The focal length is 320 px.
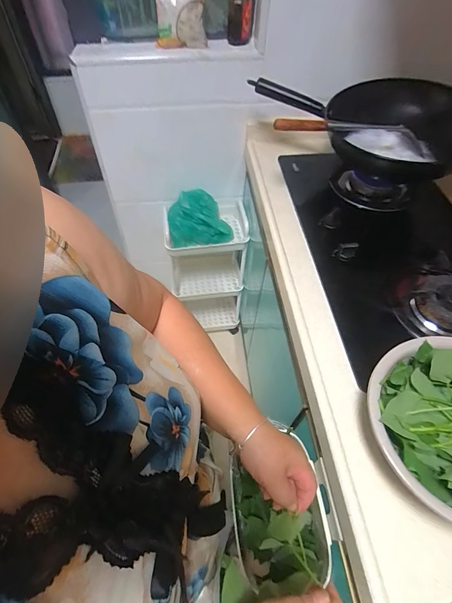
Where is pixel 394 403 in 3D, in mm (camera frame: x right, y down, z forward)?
(233, 147, 441)

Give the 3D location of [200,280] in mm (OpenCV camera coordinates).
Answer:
(-118, -79, 1400)

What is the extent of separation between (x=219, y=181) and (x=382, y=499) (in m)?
1.100

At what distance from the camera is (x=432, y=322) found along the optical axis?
638 mm

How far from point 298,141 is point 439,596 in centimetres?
112.2

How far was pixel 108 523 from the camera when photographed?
0.191 m

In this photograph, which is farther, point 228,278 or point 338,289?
point 228,278

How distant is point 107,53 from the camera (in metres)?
0.997

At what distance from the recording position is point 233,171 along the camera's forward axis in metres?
1.191

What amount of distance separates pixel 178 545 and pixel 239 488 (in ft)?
1.251

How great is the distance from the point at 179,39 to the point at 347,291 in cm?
84.2

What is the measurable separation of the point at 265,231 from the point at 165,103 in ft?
2.088

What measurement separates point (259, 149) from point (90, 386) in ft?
3.298

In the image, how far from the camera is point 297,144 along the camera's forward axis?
1092mm

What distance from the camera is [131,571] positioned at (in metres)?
0.191

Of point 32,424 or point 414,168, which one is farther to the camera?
point 414,168

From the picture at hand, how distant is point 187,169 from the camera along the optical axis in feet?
4.081

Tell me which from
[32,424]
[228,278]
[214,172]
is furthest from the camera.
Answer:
[228,278]

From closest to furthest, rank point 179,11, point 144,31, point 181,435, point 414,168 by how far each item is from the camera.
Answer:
point 181,435, point 414,168, point 179,11, point 144,31

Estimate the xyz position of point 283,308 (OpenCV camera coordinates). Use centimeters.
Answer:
(12.1, 2.2, 69.6)

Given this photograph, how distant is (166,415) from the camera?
25.6 cm

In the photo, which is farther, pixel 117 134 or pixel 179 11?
pixel 117 134

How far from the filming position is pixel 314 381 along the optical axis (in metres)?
0.548
